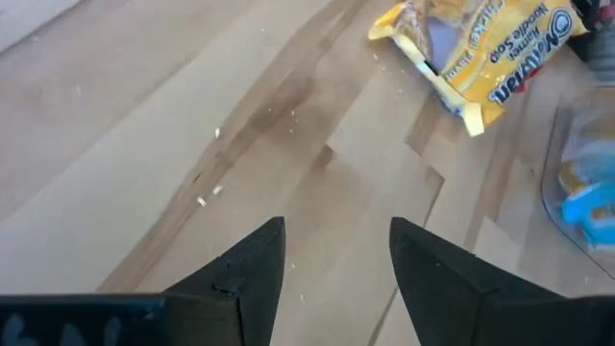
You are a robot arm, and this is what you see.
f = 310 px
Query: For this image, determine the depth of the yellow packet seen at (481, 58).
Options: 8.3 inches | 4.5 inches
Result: 8.3 inches
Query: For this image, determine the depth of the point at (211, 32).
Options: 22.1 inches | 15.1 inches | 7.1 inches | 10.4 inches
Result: 7.1 inches
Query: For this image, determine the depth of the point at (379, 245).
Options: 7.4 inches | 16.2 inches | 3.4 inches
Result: 7.4 inches
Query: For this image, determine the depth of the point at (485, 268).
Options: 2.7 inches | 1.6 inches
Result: 2.7 inches
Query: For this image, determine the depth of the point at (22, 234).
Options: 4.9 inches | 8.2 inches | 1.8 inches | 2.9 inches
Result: 4.9 inches
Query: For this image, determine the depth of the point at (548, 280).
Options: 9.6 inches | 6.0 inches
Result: 9.6 inches
